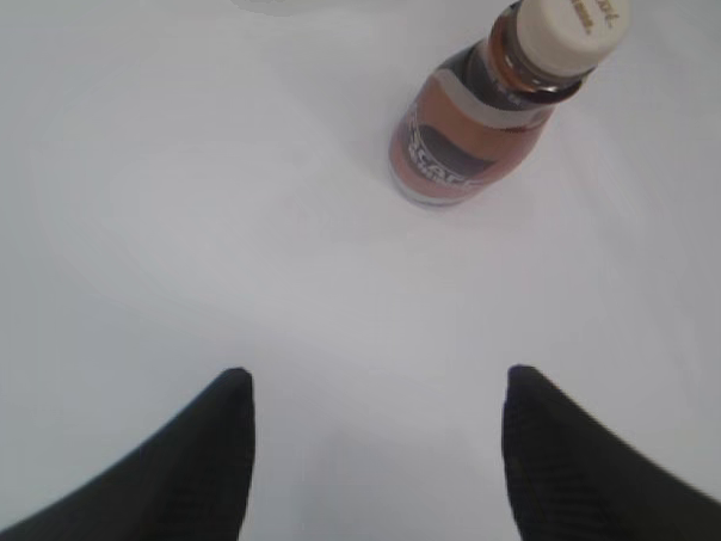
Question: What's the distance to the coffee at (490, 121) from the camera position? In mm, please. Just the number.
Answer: 221

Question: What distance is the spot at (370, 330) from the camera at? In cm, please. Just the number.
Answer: 31

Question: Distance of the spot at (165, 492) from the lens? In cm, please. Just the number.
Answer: 8

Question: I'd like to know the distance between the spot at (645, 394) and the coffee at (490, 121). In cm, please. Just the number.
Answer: 20

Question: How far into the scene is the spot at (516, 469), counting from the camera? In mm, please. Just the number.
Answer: 111

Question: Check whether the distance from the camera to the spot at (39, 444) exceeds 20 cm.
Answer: Yes

